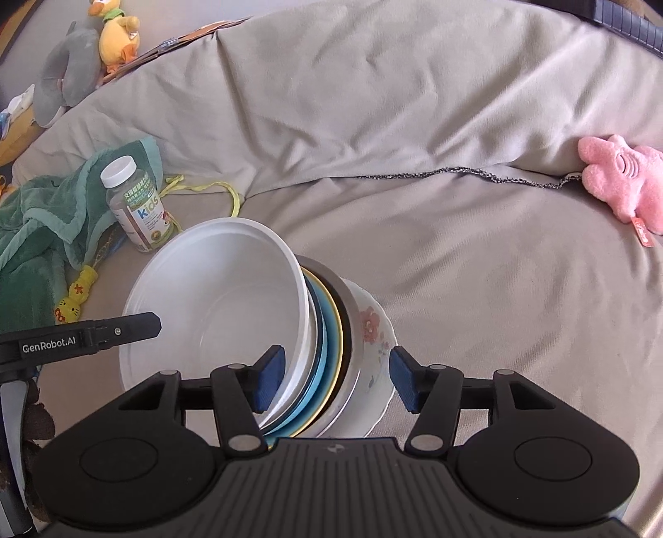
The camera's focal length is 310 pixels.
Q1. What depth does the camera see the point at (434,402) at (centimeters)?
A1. Around 7.3 cm.

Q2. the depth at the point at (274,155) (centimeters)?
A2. The point at (274,155) sits about 51.8 cm away.

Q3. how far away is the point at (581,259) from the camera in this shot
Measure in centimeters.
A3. It's roughly 28.8 cm from the lens.

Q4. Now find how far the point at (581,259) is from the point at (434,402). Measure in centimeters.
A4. roughly 34.9 cm

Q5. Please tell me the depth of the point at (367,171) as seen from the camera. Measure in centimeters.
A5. Depth: 44.7 cm.

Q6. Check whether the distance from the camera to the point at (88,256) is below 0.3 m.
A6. no

